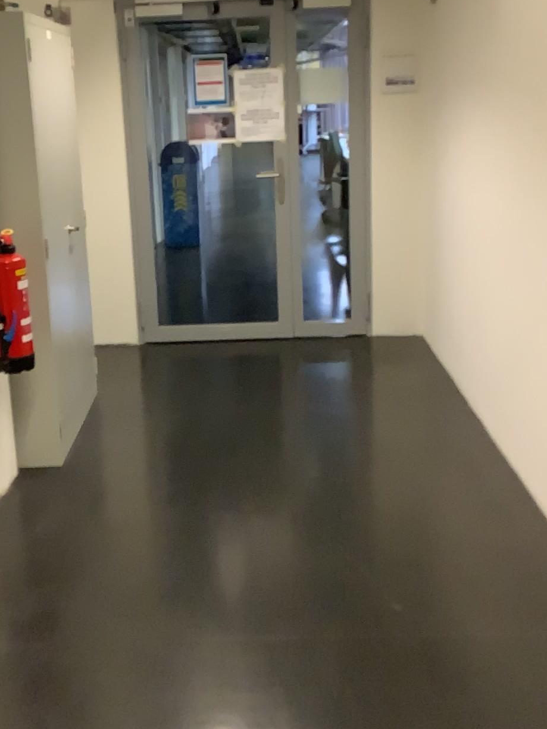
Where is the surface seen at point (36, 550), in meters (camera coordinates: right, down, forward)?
(-0.83, 0.65, 3.33)

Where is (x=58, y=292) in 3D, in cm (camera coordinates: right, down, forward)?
(-91, -31, 394)

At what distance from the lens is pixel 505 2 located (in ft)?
11.9

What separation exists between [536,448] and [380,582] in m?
0.86

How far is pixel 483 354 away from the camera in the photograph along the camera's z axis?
4315 mm

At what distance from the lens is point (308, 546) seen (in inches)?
131

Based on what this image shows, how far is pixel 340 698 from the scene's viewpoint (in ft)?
8.30

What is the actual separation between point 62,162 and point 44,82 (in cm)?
34

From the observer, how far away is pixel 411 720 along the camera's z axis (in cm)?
245

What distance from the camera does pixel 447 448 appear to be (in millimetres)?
4180

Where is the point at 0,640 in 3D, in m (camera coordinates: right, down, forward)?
(-0.81, 0.81, 2.82)

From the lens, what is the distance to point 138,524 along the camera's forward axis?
11.6ft

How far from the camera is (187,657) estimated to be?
2.71 m

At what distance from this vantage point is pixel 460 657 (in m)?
2.69
